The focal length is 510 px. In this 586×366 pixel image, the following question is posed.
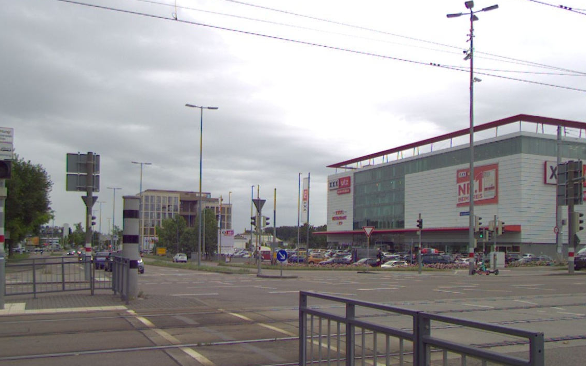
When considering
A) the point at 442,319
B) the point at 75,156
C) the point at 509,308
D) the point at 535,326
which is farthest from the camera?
the point at 75,156

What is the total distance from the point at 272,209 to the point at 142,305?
57269 mm

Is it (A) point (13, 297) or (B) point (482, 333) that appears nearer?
(B) point (482, 333)

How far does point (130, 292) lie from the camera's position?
1206 centimetres

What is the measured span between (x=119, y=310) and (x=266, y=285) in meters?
7.38

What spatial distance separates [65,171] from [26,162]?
2204cm

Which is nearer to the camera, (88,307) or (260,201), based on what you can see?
(88,307)

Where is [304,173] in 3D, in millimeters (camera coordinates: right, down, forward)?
(1197, -1014, 61444)

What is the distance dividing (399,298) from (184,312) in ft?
17.8

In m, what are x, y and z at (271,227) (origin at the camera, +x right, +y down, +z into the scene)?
(-2.93, 5.57, 67.13)

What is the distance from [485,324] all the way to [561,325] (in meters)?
1.22

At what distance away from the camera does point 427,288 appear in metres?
15.2

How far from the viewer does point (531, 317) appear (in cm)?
966

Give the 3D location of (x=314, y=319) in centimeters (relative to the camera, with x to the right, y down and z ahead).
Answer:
(37, 233, 909)

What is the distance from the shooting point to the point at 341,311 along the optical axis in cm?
1003

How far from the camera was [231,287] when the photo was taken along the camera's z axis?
1549cm

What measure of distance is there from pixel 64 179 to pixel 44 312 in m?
17.4

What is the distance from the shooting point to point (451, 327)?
8382 mm

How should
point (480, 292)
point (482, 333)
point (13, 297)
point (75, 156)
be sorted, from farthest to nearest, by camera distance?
1. point (75, 156)
2. point (480, 292)
3. point (13, 297)
4. point (482, 333)

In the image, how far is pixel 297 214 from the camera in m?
61.3

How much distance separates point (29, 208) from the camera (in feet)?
152

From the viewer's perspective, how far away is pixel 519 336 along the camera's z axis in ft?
26.1
